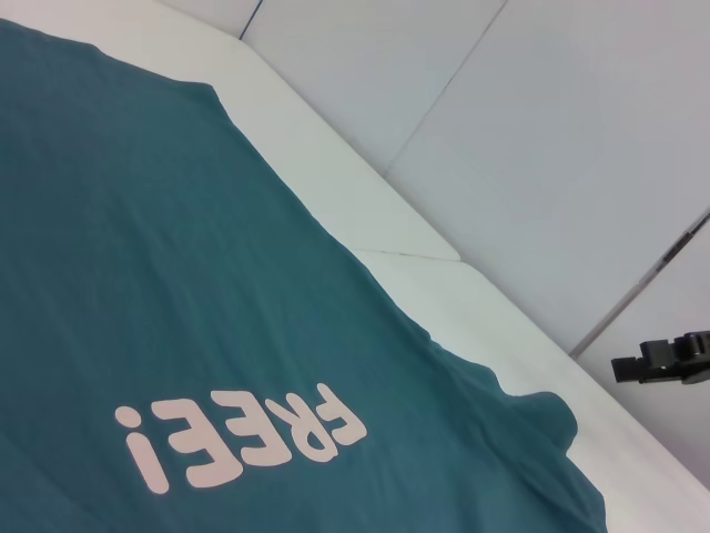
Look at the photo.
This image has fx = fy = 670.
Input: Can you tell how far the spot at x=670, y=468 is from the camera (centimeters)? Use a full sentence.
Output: The estimated depth of the spot at x=670, y=468 from the camera is 74.0 centimeters.
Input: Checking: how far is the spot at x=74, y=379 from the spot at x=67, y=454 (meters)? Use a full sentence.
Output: The spot at x=67, y=454 lies at a distance from the spot at x=74, y=379 of about 0.047 meters.
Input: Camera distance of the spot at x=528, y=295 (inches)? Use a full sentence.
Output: From the lens, the spot at x=528, y=295 is about 34.6 inches away.
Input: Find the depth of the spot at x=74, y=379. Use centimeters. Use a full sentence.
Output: The depth of the spot at x=74, y=379 is 32.6 centimeters.
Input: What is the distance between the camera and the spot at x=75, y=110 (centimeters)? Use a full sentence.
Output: The depth of the spot at x=75, y=110 is 55.9 centimeters.
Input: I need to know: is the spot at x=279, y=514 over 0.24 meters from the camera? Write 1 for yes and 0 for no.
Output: 1
